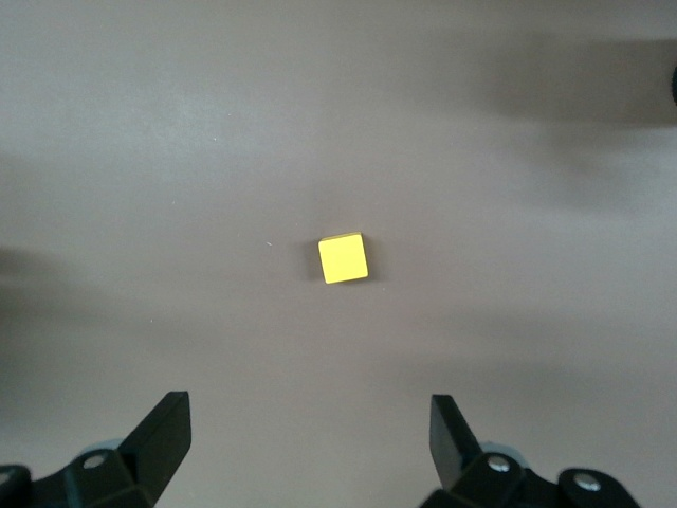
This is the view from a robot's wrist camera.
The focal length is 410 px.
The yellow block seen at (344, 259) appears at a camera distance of 0.466 metres.
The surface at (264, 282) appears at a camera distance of 0.522 metres.
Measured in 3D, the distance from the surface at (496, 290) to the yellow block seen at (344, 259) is 0.200 metres.
